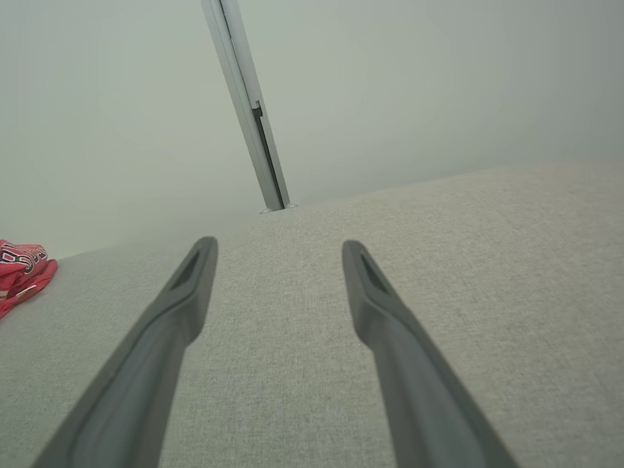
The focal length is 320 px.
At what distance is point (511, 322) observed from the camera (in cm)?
23.8

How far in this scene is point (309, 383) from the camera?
0.746 ft

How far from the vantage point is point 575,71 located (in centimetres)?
64.2

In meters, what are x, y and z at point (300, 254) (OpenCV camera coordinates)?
(-0.014, 0.023, 0.363)

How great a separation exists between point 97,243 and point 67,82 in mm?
436

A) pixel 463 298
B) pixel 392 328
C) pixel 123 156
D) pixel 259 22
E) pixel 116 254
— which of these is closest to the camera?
pixel 392 328

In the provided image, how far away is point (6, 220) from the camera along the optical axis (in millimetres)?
835

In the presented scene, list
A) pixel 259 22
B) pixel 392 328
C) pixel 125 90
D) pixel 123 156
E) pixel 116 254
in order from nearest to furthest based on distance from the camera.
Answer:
pixel 392 328
pixel 116 254
pixel 259 22
pixel 125 90
pixel 123 156

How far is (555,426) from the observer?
0.595ft

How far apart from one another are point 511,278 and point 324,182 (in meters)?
0.55

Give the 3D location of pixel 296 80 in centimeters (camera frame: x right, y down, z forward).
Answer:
(-3.3, -32.1, 66.3)

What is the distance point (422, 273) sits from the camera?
297mm

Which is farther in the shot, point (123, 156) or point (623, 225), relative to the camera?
point (123, 156)

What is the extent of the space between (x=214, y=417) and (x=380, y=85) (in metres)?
0.66

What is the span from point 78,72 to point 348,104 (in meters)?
0.60

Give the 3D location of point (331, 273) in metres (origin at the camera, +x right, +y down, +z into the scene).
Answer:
(0.019, 0.040, 0.321)

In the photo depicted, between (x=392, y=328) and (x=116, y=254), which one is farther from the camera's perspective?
(x=116, y=254)

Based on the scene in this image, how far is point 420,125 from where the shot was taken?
2.307 ft

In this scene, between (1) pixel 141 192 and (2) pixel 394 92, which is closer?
(2) pixel 394 92

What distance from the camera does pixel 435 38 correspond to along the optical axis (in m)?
0.62

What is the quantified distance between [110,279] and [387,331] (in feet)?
1.48

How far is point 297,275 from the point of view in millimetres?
331

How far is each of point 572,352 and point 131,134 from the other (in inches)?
33.01
